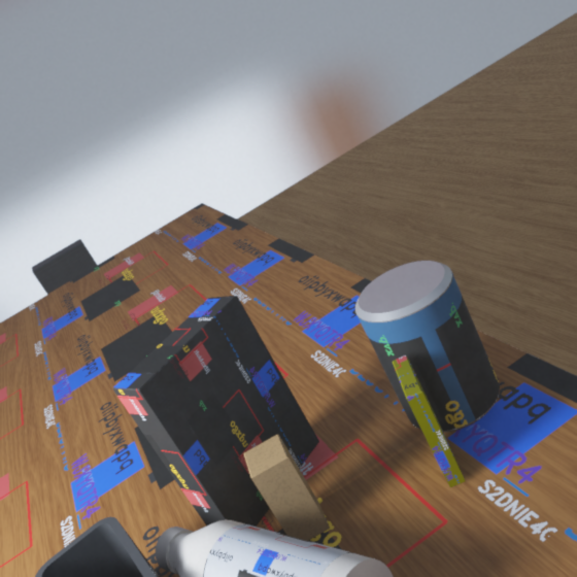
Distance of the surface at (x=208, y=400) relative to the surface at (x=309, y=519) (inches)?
4.3 inches
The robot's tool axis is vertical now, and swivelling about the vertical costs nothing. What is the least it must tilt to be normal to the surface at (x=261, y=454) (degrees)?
0°
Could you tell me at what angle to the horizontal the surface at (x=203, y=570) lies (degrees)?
40°
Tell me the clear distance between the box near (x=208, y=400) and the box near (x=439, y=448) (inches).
4.1 inches
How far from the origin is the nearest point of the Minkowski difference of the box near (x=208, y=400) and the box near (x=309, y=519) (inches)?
0.9 inches
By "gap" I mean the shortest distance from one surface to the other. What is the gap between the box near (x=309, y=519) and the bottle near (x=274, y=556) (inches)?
0.6 inches
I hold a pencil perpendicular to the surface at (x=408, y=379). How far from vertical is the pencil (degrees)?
1°
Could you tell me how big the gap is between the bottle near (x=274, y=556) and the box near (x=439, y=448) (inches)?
3.5 inches
